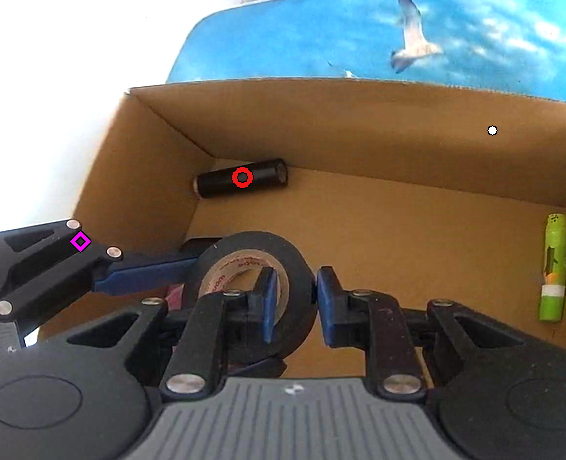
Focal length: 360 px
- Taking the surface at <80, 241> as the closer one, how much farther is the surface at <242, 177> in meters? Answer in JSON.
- {"result_m": 0.127}
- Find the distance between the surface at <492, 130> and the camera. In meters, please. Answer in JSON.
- {"result_m": 0.152}
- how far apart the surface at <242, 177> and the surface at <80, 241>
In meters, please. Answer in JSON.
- {"result_m": 0.151}
